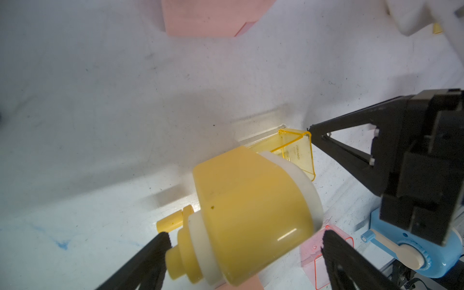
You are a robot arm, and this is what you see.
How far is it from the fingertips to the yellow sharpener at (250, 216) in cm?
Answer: 2.7
